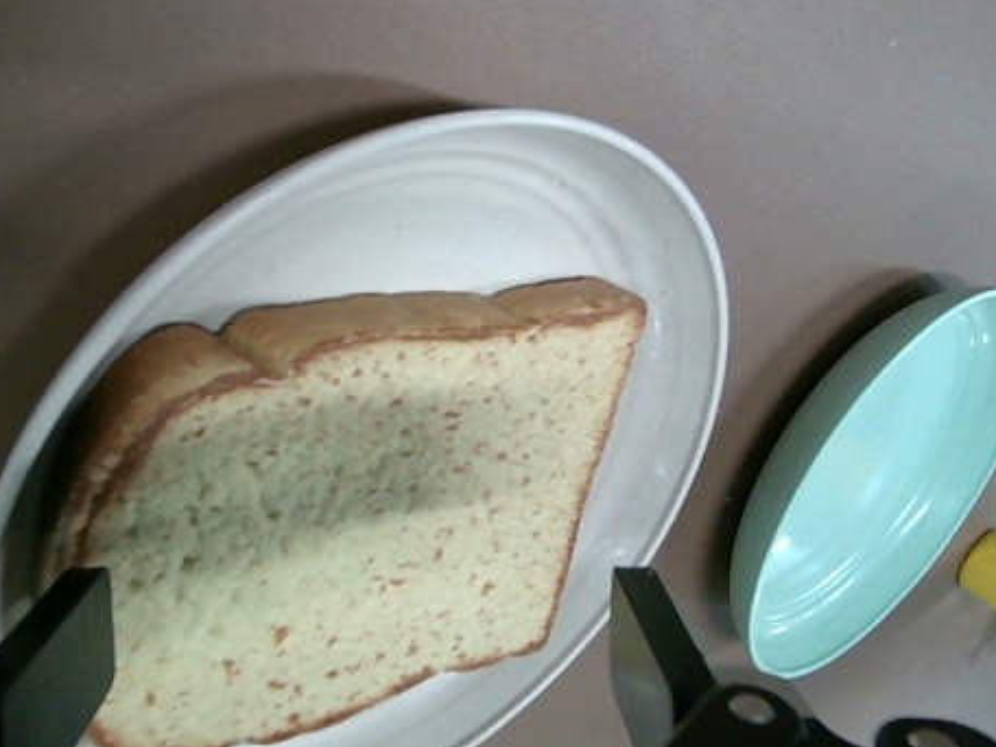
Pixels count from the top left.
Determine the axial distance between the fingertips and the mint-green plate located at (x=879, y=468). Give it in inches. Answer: about 9.5 in
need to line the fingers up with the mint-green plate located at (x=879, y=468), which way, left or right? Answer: right
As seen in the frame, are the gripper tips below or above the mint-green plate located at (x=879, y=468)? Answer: below
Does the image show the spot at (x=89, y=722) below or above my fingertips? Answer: below
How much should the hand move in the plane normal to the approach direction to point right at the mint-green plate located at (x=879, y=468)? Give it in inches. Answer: right: 9.2 in / down: 2.3 in
